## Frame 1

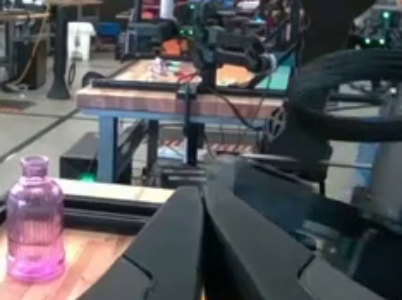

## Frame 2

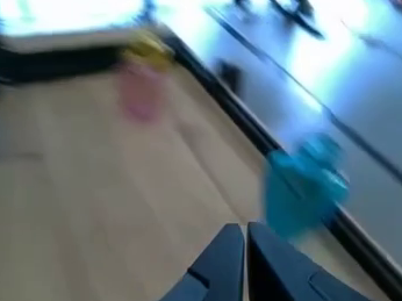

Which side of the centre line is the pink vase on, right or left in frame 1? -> Left.
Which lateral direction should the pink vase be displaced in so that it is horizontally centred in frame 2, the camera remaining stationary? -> Right.
